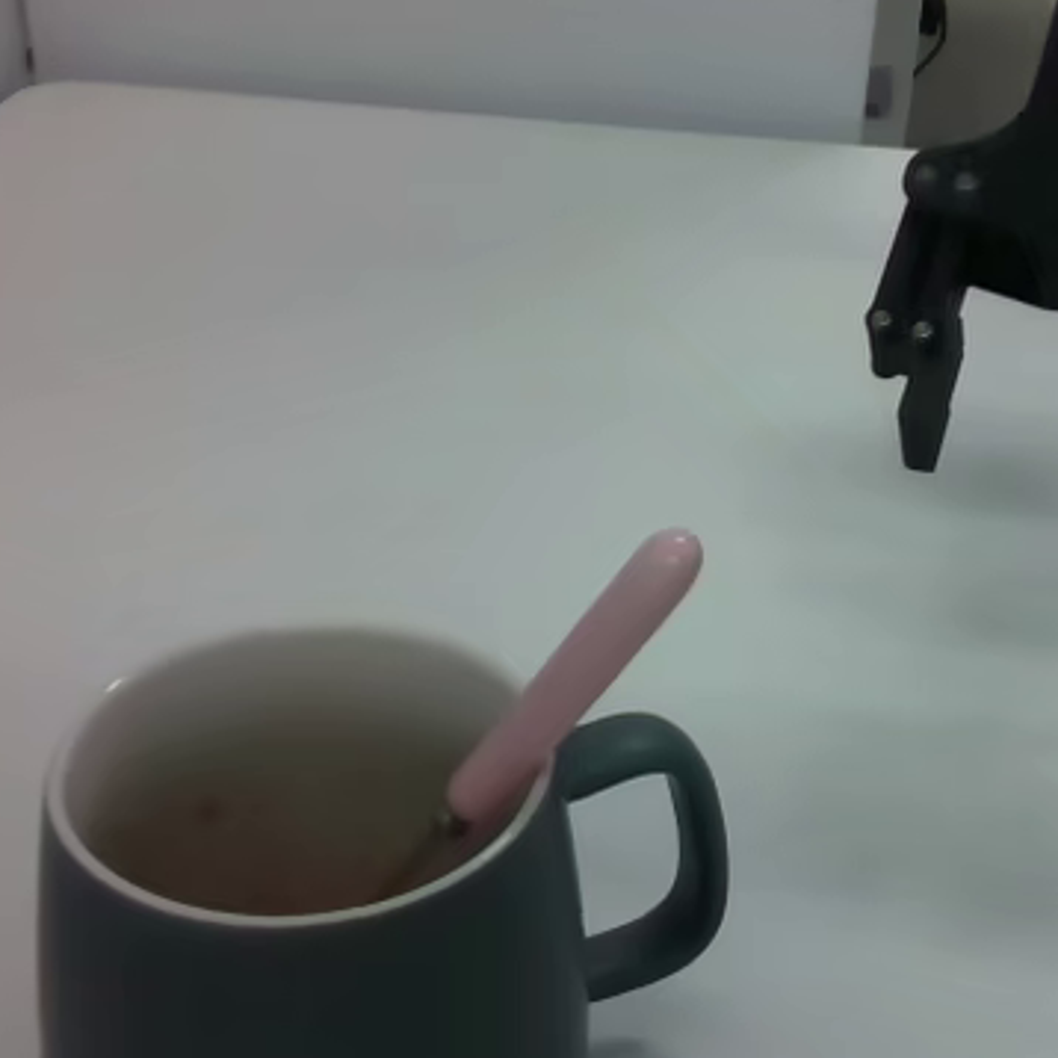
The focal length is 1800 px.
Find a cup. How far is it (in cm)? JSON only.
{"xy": [335, 1018], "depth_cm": 25.7}
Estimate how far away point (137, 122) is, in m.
0.794
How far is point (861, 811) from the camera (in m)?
0.409
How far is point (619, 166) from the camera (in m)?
0.770
